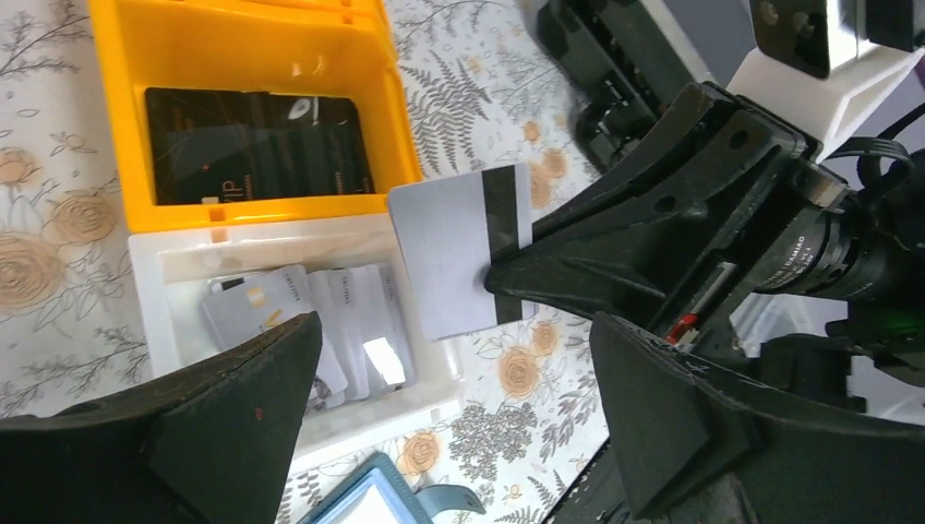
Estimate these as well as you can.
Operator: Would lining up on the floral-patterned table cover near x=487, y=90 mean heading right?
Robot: Yep
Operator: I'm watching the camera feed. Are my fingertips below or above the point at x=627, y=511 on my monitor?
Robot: Above
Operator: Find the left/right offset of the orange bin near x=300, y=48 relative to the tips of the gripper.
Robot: Left: 3.8 inches
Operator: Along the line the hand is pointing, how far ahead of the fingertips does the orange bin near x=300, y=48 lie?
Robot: 7.8 inches
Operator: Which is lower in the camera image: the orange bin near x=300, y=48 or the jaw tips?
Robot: The jaw tips
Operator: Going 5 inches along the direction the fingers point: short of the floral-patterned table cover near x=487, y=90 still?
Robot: Yep
